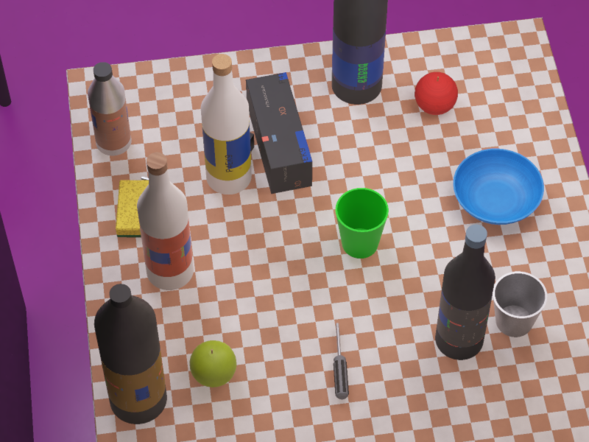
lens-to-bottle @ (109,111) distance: 8.8ft
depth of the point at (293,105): 9.1ft
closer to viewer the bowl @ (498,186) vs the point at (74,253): the bowl @ (498,186)
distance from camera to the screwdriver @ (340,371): 8.3ft
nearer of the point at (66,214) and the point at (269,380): the point at (269,380)
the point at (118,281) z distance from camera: 8.7ft
